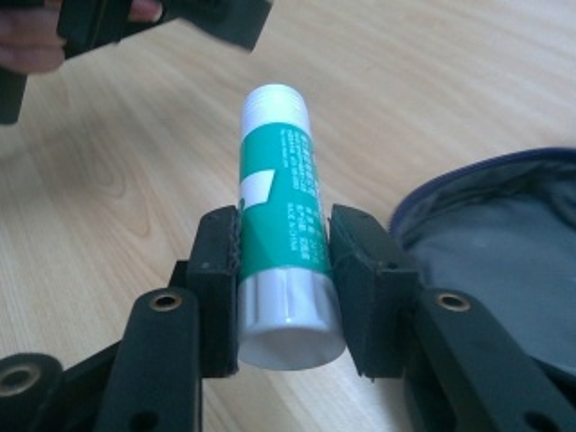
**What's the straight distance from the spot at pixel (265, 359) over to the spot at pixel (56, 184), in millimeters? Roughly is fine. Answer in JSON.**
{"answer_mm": 211}

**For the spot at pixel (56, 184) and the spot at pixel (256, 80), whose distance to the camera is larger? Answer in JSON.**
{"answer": "spot at pixel (256, 80)"}

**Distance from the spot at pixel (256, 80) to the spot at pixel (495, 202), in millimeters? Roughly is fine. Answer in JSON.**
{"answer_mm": 185}

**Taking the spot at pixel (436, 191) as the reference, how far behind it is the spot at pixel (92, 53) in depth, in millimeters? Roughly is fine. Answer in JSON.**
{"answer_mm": 152}

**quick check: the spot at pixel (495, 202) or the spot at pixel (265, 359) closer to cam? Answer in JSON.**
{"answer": "spot at pixel (265, 359)"}

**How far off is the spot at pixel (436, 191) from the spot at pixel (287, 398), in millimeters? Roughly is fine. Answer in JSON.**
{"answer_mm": 109}

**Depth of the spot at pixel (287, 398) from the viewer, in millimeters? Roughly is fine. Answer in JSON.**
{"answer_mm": 158}

